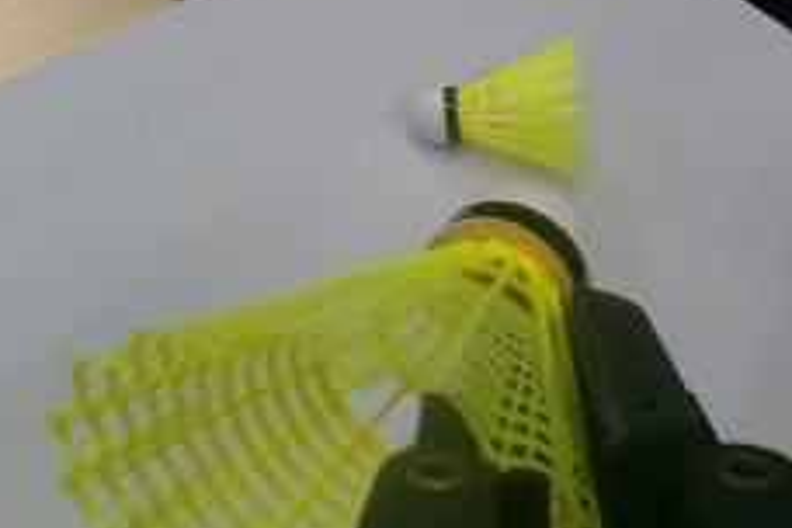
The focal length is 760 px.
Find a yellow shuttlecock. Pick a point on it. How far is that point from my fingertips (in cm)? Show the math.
Where the fingertips would meet: pixel (541, 355), depth ≈ 11.4 cm
Yellow shuttlecock: pixel (508, 112), depth ≈ 34.9 cm
Forward = object depth - fingertip depth = 34.9 - 11.4 = 23.5 cm
Right of the fingertips ≈ 0.5 cm
Down from the fingertips ≈ -9.7 cm
Straight-line distance = √(forward² + right² + down²) = √(23.5² + 0.5² + (-9.7)²) = 25.4 cm
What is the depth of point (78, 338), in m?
0.286
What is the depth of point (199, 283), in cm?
30.8
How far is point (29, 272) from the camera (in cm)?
29.5
